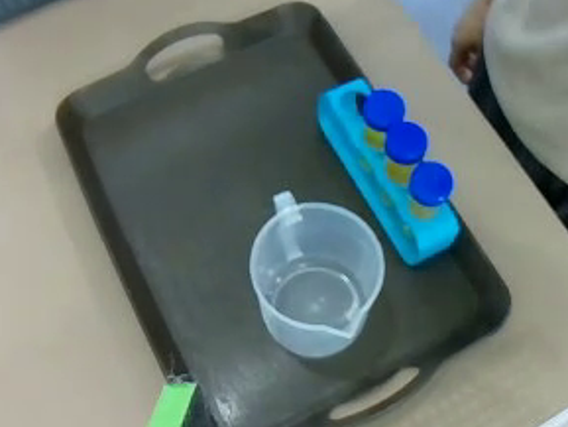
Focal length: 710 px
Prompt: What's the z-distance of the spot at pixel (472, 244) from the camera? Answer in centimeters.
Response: 60.1 cm

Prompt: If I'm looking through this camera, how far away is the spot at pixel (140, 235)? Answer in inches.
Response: 25.2 in

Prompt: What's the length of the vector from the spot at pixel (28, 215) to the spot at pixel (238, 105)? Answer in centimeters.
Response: 23.1 cm

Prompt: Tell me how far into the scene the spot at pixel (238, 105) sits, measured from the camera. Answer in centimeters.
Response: 69.5 cm

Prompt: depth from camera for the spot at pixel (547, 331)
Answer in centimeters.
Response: 59.3 cm

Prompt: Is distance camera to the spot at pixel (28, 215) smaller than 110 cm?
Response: yes

